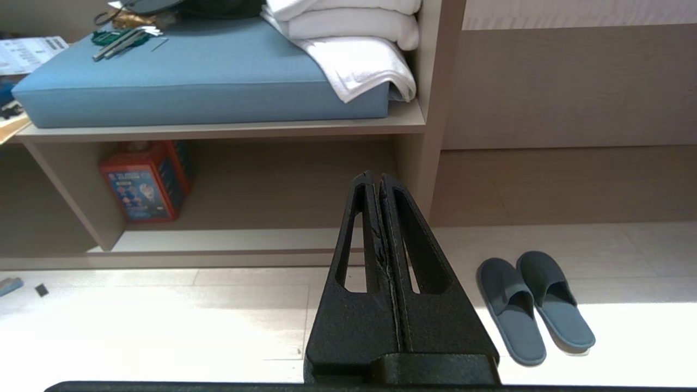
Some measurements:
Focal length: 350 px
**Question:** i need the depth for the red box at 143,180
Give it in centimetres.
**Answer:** ~89.5 centimetres.

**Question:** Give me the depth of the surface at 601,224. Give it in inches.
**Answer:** ~40.4 inches.

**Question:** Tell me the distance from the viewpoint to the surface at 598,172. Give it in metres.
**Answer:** ~1.195 metres.

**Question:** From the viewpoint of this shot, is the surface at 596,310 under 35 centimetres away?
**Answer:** Nope.

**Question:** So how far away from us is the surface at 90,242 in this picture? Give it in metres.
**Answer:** ~0.935 metres.

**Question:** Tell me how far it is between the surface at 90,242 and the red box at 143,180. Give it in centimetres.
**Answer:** ~24.1 centimetres.

